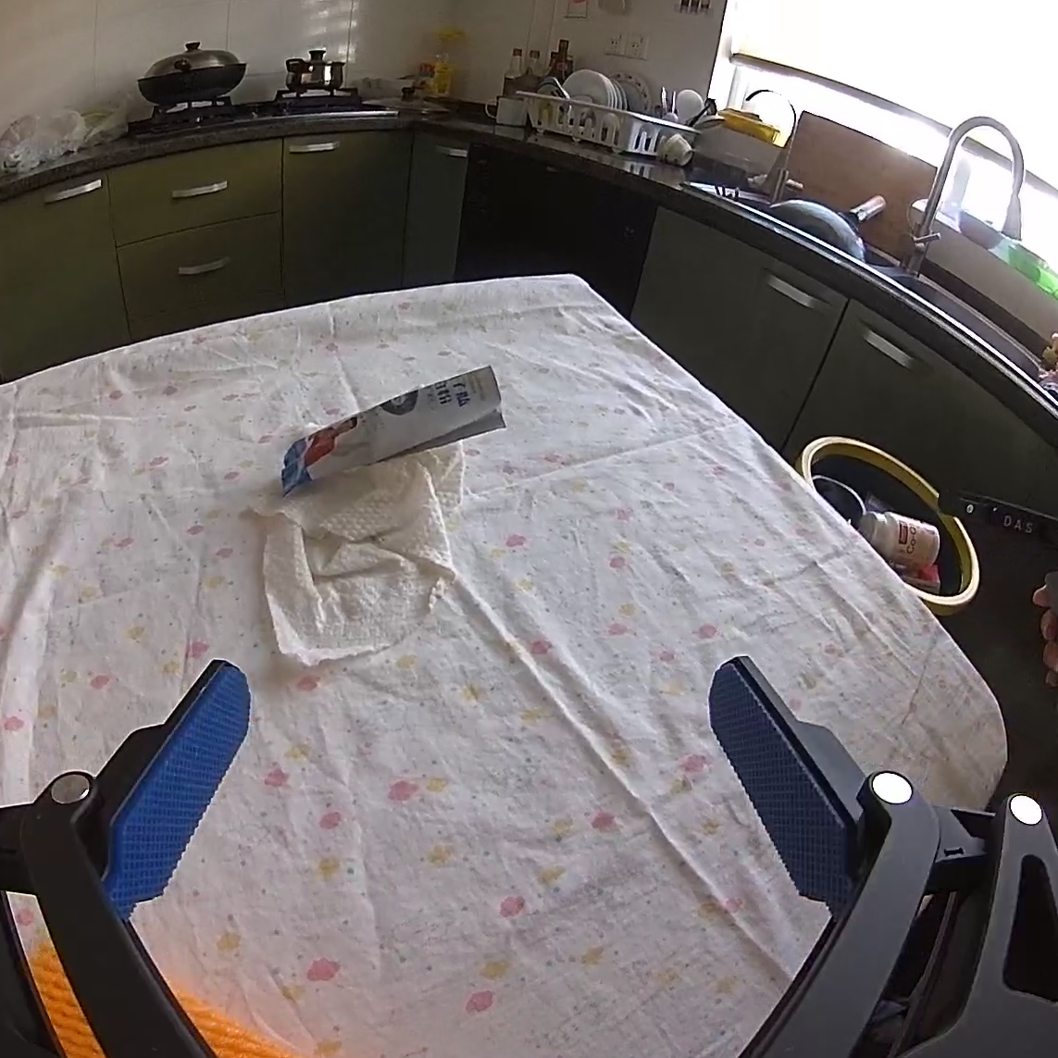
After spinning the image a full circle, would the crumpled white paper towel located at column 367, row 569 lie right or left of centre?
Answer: left
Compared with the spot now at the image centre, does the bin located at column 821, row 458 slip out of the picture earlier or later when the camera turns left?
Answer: earlier
